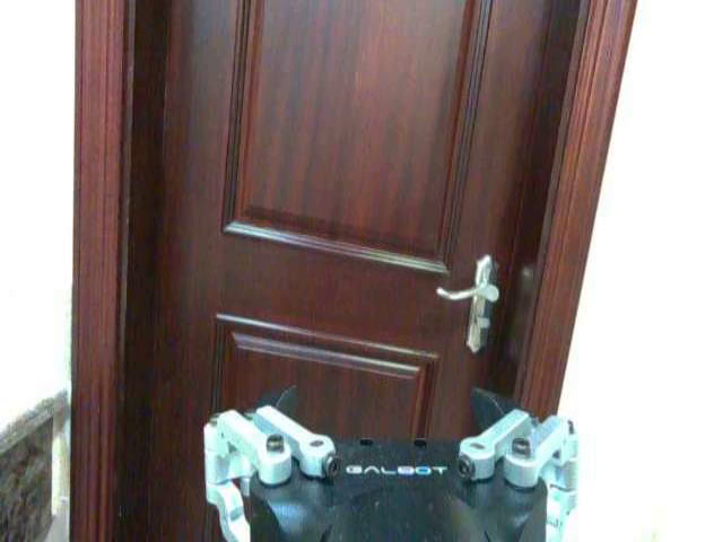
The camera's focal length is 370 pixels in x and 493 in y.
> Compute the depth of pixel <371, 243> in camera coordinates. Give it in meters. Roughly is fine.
About 0.68 meters
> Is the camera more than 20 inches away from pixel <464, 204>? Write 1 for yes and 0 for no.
1
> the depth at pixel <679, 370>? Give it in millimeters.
About 626 millimeters
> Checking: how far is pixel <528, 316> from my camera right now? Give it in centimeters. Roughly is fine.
About 61 centimeters
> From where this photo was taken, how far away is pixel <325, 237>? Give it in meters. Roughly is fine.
About 0.67 meters
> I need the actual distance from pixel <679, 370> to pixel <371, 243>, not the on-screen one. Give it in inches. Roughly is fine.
About 22 inches
